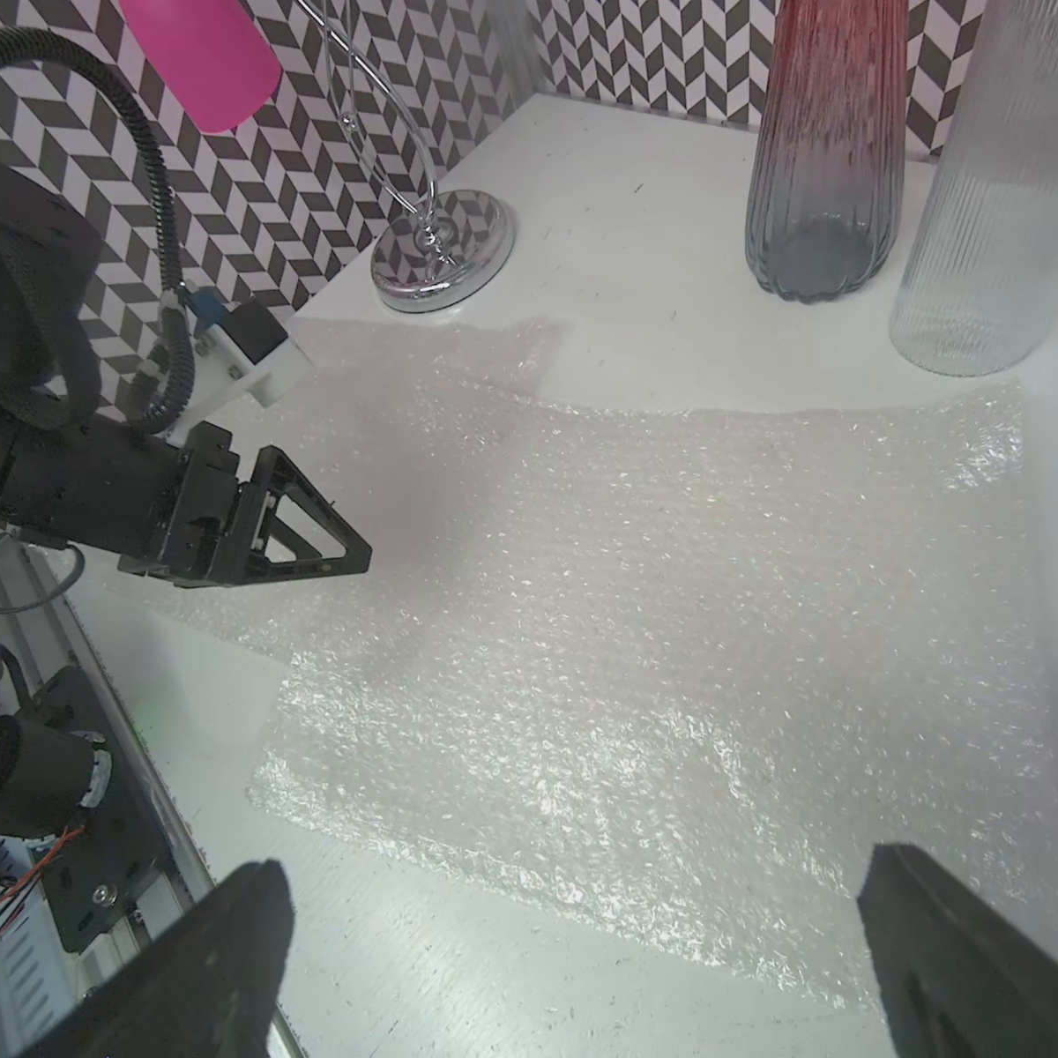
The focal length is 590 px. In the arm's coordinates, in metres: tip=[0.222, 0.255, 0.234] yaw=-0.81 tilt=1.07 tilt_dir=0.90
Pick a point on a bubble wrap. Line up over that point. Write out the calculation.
Bubble wrap: at (674, 666)
Going straight down, the gripper lands at: (641, 938)
Gap right in the picture: about 0.032 m
Gap up in the picture: about 0.117 m
Picture right, in the arm's axes = (cos(yaw), sin(yaw)) = (cos(-0.81), sin(-0.81)) = (0.689, -0.724)
Picture up, in the arm's axes = (-sin(yaw), cos(yaw)) = (0.724, 0.689)
Move = gap right * picture right + gap up * picture up = 0.032 * (0.689, -0.724) + 0.117 * (0.724, 0.689) = (0.107, 0.057) m
Target = tip + move = (0.222, 0.255) + (0.107, 0.057) = (0.329, 0.312) m
Distance to move = sqrt(0.107^2 + 0.057^2) = 0.121 m
Lined up before the move (within 0.02 m)? 0.121 >= 0.02, so no
